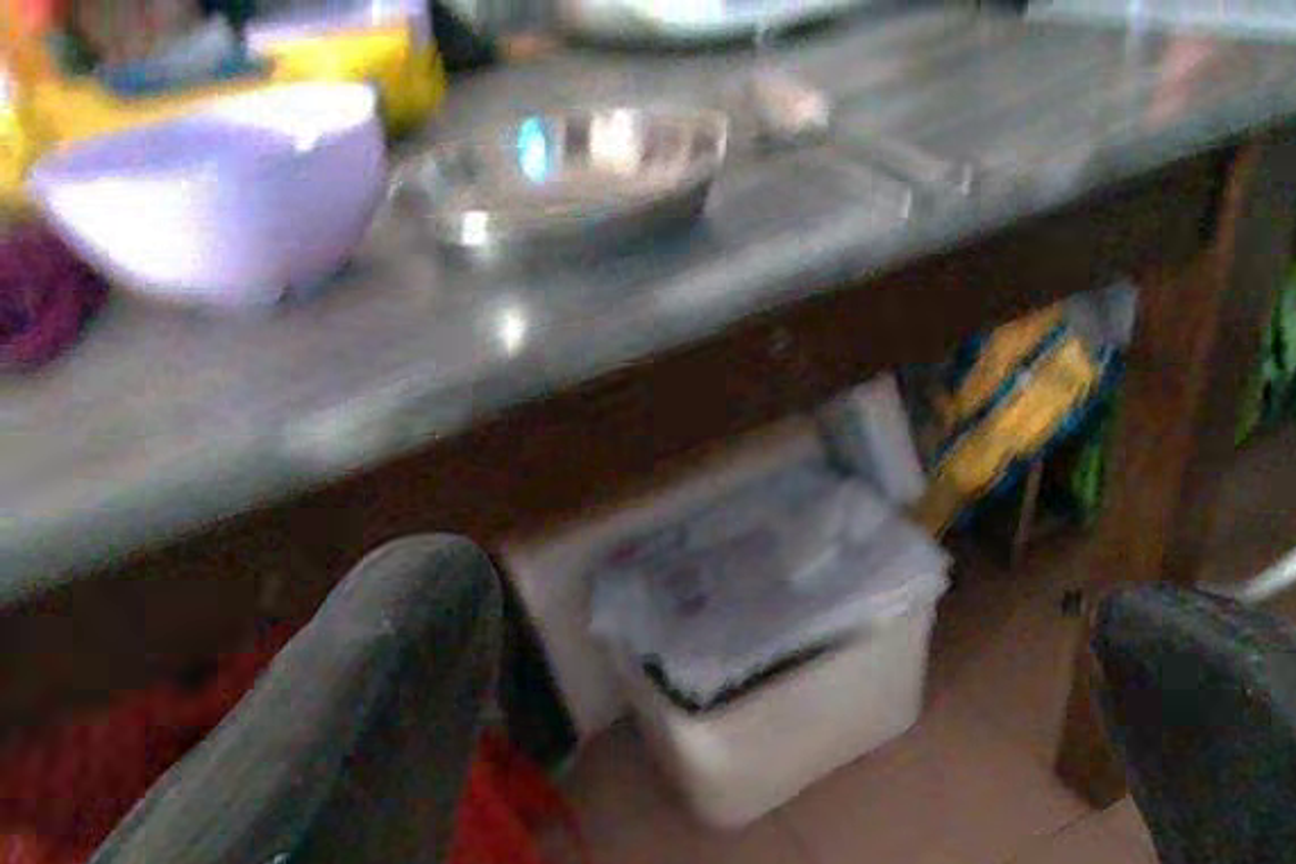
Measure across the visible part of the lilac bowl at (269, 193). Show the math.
Physical span ≈ 12.7 cm
Endpoints: (78, 252), (384, 158)
Span in pixels = √((384 − 78)² + (252 − 158)²) = 320 px
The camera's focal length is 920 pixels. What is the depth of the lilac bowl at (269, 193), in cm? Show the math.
Depth = focal length × physical span / span in pixels = 920 × 12.7 / 320 = 36.5 cm
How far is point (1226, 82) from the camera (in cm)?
45.8
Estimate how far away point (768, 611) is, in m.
0.86
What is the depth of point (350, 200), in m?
0.39
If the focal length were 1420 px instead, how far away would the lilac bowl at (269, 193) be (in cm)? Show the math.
Depth = focal length × physical span / span in pixels = 1420 × 12.7 / 320 = 56.4 cm
